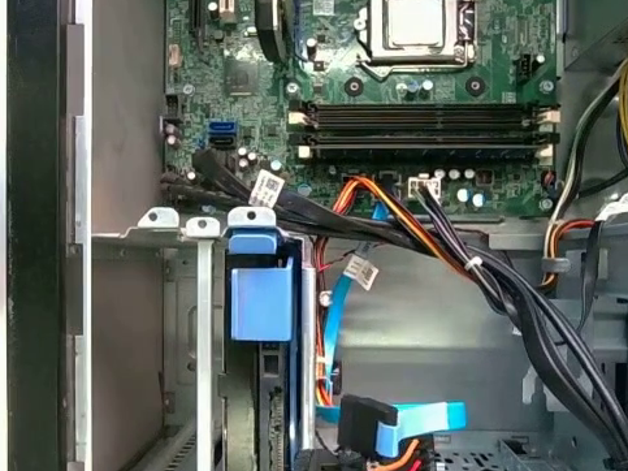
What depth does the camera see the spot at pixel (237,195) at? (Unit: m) 0.267 metres
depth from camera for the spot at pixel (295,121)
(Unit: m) 0.309 metres
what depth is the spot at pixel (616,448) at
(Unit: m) 0.202 metres
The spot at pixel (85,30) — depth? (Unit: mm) 179 millimetres
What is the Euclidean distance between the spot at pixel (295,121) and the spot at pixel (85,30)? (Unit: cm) 14.6 centimetres
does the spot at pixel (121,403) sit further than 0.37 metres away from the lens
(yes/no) no
